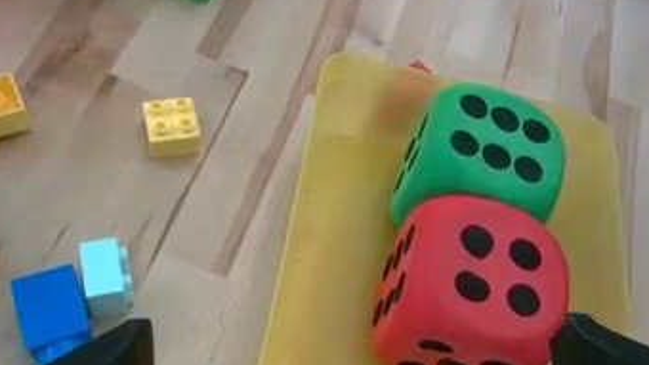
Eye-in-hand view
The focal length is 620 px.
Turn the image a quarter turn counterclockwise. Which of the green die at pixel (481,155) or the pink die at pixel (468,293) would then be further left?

the green die

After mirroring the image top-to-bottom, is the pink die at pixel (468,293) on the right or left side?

right

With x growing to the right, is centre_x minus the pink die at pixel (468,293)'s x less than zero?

yes

